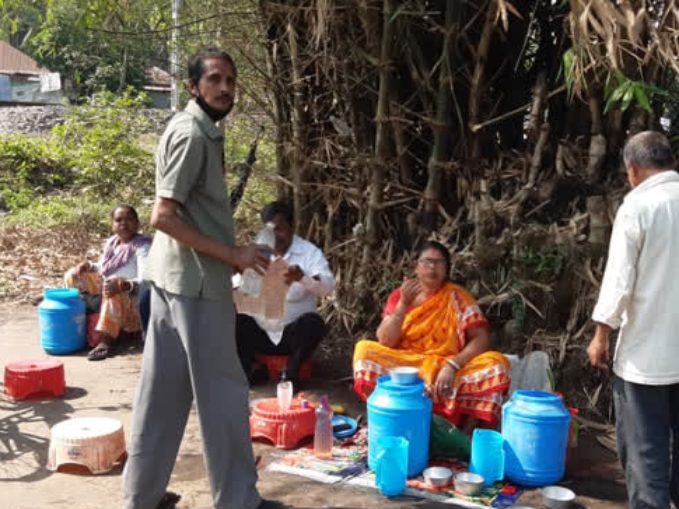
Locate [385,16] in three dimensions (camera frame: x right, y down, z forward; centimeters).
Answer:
(28, -144, 486)

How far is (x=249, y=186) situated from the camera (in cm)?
722

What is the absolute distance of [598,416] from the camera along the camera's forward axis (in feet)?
15.0

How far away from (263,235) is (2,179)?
781cm

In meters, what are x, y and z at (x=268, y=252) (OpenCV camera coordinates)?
(-0.31, -0.01, 3.49)

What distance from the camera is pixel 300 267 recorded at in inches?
190

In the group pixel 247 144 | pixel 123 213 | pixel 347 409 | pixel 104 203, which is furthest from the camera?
pixel 104 203

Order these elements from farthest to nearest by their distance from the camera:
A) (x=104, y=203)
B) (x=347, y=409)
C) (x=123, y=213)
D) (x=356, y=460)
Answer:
(x=104, y=203) > (x=123, y=213) > (x=347, y=409) > (x=356, y=460)

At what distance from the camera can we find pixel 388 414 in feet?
11.9

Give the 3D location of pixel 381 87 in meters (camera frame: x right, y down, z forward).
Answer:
(0.27, -1.08, 5.17)

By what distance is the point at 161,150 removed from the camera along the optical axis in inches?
121

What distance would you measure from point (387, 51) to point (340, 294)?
1.80 metres

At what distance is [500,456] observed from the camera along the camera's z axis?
3677 mm

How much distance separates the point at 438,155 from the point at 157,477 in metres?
2.82

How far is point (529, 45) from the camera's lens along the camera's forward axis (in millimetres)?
5305

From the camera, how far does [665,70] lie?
14.8 ft

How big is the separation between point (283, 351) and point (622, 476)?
2.18 metres

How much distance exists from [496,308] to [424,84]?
1.51 meters

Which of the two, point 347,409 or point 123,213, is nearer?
point 347,409

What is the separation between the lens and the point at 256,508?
323cm

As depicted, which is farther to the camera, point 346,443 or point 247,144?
point 247,144

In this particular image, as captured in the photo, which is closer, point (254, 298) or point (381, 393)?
point (381, 393)

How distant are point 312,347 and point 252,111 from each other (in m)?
2.38
